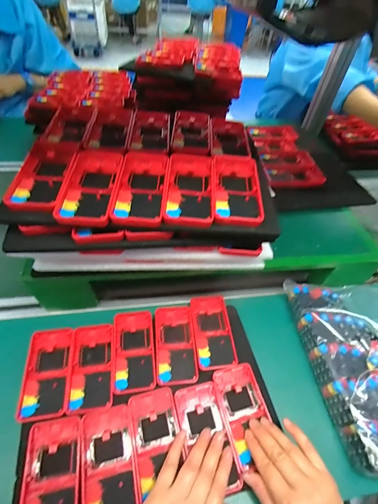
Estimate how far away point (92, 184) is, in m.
0.335
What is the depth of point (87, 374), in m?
0.387
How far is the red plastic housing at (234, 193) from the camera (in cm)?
36.1
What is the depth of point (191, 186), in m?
0.348
